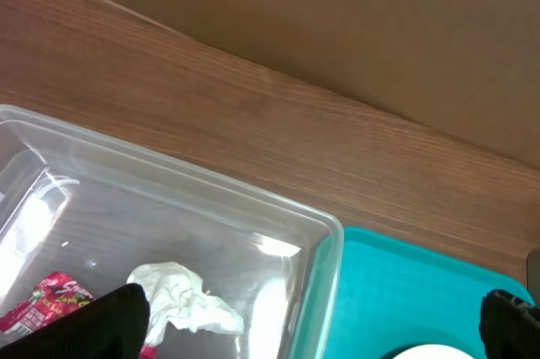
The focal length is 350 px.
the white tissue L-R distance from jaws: 12 cm left.
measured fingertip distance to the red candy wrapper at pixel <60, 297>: 31 cm.
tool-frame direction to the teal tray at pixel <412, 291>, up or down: Down.
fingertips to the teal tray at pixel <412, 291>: 37 cm.
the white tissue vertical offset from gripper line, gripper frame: 17 cm down.
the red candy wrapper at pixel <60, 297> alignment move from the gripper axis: 22 cm left, 15 cm down.
